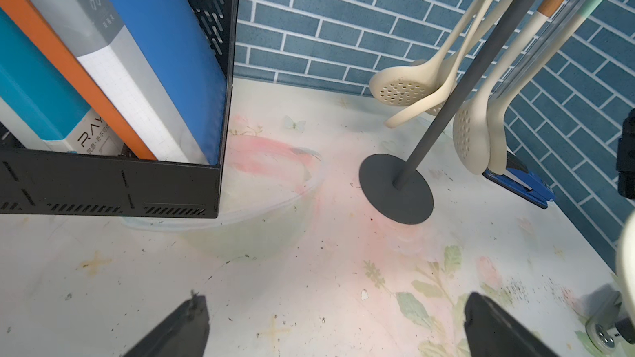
**What about the kitchen utensil rack at column 381, row 197, within 25 inches of the jaw tips? Answer in JSON.**
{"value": true}

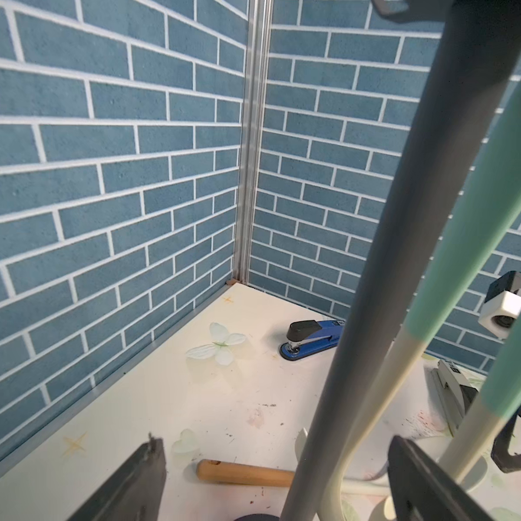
**What about the wooden-handled utensil at column 242, row 473, within 6.2 inches of the jaw tips? Answer in JSON.**
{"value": false}

